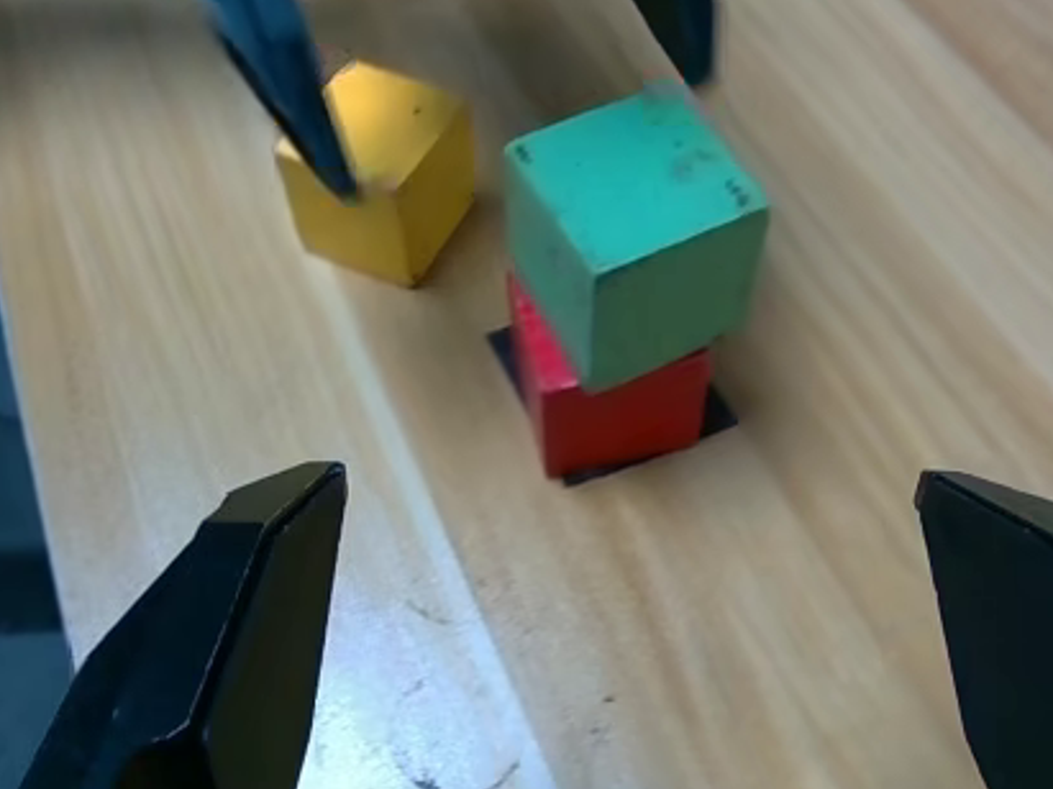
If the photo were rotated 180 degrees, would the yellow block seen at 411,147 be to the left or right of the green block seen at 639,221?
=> Right
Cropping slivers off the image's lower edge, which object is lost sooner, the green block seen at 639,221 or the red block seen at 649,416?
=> The red block
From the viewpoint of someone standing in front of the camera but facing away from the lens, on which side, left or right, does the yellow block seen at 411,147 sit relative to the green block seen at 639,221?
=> Left
